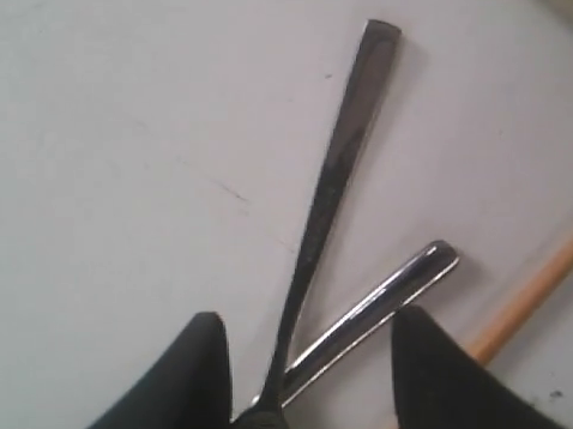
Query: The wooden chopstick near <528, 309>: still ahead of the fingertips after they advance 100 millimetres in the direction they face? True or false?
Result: false
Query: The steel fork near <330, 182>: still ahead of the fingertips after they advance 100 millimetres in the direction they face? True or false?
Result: false
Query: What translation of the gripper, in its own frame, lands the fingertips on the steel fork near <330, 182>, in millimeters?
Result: 9 millimetres right, 27 millimetres up, 57 millimetres forward
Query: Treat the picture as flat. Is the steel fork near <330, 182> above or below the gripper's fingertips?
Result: above
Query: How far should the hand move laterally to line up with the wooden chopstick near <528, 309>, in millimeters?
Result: 67 millimetres right
